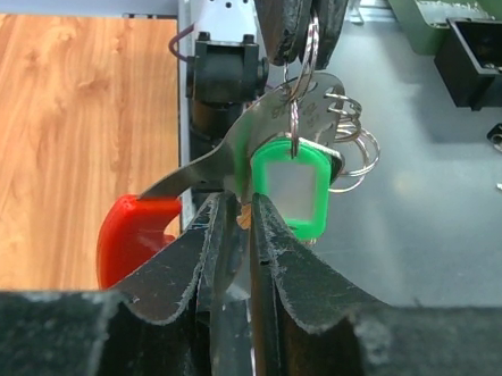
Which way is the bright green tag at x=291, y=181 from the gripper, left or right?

right

